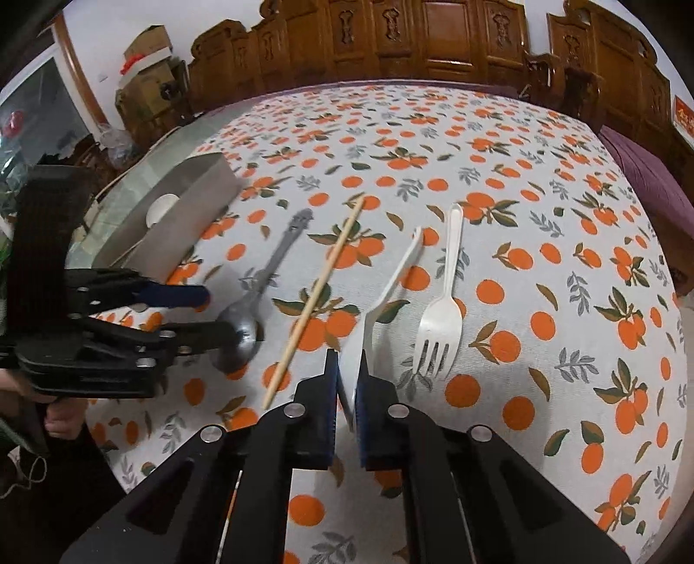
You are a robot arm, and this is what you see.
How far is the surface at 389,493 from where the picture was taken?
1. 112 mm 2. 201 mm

1.

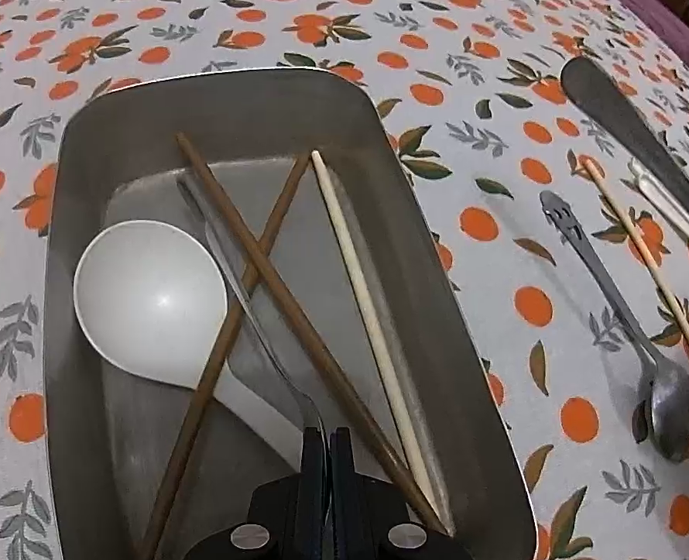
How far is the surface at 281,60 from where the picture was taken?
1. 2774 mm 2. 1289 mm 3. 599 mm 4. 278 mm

4.

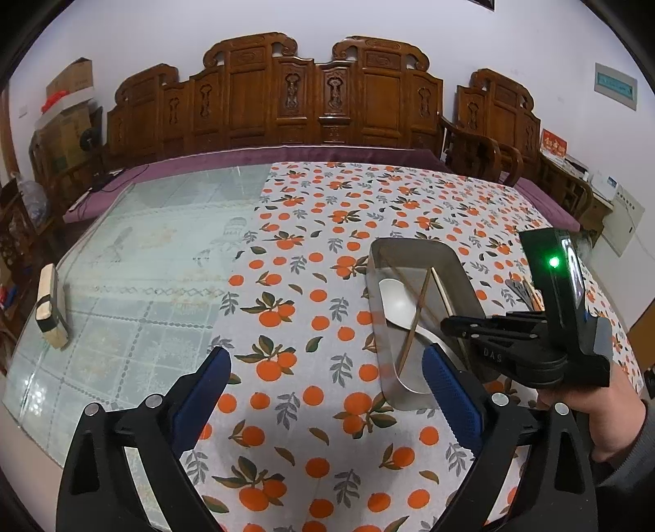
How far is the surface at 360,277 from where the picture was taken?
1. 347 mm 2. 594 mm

1.

